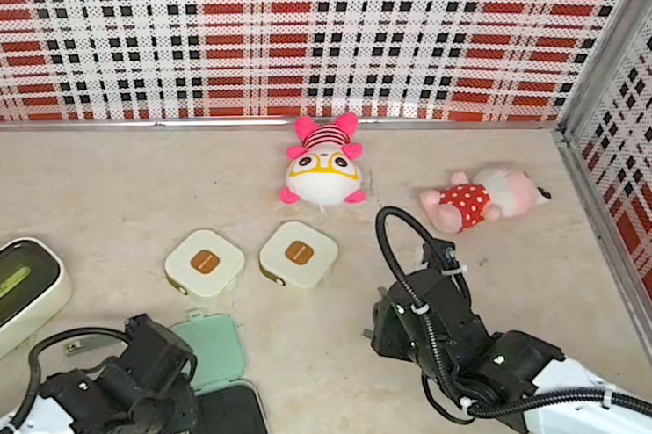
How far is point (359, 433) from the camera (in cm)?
87.3
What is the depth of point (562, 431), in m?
0.544
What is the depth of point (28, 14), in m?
1.090
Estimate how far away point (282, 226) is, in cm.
105.5
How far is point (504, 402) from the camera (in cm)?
57.7
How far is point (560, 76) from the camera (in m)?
1.193
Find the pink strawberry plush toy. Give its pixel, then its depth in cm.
(496, 192), 104.2 cm
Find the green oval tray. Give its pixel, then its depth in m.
(6, 299), 0.935 m
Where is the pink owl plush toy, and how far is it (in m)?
(323, 171), 1.073 m
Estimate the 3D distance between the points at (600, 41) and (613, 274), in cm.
40.5
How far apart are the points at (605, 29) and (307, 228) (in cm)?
62.2
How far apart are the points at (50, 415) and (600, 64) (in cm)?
106.2
